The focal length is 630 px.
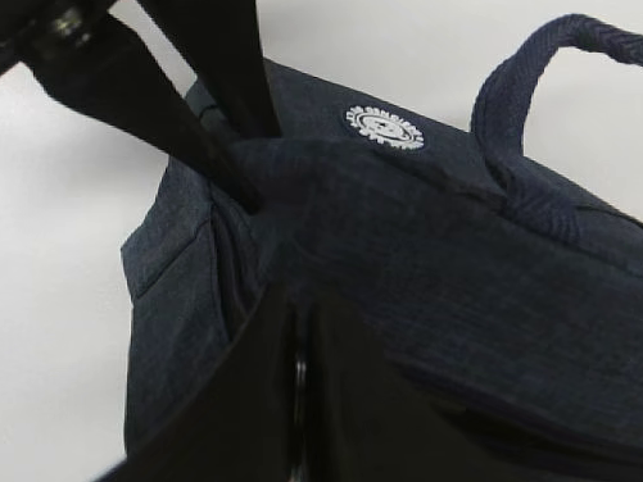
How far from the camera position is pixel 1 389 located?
31.9 centimetres

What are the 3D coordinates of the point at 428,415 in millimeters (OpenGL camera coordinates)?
(13, -21, -79)

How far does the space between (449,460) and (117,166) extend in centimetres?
28.7

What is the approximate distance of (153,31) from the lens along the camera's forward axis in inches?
12.67

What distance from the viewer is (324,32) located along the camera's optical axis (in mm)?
344

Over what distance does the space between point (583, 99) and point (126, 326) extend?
29.8cm

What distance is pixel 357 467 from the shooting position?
6.7 cm

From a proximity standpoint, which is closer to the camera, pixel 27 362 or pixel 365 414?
pixel 365 414

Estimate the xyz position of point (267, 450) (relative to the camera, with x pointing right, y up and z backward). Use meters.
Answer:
(-0.006, -0.023, -0.070)

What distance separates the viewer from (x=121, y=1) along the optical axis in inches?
12.48

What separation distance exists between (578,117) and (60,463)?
350mm

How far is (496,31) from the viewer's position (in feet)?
1.212

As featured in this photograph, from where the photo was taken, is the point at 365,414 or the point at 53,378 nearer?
the point at 365,414

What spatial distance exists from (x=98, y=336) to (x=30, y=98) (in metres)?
0.126

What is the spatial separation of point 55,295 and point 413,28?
0.798 ft

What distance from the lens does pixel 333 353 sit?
0.092m

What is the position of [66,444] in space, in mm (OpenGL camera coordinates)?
(-130, -103, -329)

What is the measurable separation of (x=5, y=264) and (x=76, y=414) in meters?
0.085

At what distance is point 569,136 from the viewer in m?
0.387

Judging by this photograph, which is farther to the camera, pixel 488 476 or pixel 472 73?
pixel 472 73

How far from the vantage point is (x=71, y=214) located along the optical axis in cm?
32.0
